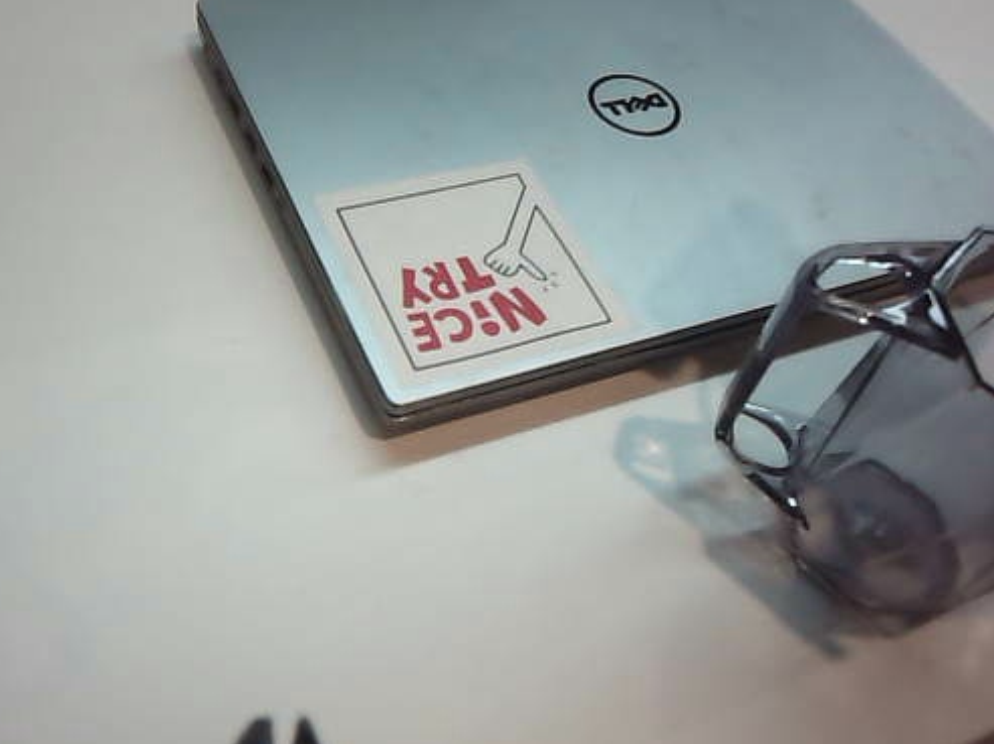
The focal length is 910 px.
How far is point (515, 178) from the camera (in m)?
0.36
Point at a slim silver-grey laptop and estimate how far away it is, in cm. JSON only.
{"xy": [549, 172], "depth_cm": 36.3}
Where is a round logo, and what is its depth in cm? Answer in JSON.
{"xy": [634, 103], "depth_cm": 39.5}
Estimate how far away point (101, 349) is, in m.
0.31
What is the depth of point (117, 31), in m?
0.41
